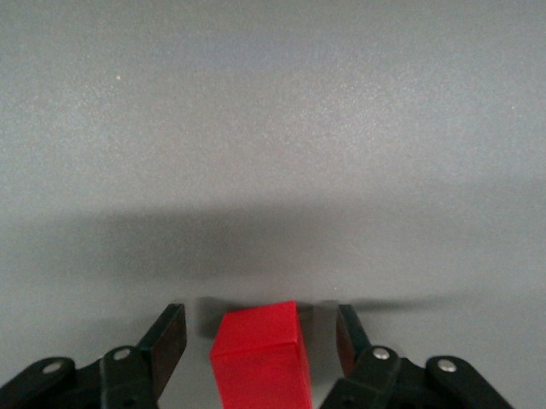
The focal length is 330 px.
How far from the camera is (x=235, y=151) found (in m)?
0.154

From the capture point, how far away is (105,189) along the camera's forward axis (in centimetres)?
15.7

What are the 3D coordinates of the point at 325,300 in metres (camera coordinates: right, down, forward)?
(0.025, 0.046, 0.161)

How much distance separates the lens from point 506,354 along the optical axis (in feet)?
0.537

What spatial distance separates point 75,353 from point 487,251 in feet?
0.692

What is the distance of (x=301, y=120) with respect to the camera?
152 mm

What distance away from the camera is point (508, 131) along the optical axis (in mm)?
151

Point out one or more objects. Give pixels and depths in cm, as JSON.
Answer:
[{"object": "red cube", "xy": [258, 357], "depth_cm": 12.8}]

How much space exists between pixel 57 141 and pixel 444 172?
0.182m

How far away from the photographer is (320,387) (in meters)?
0.167

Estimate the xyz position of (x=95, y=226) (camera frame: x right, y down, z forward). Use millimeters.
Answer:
(-87, 10, 159)

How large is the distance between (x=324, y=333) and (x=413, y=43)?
0.143 m

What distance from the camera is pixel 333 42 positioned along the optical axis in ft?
0.484

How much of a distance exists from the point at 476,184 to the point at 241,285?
0.122 metres

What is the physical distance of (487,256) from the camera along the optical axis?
0.158m
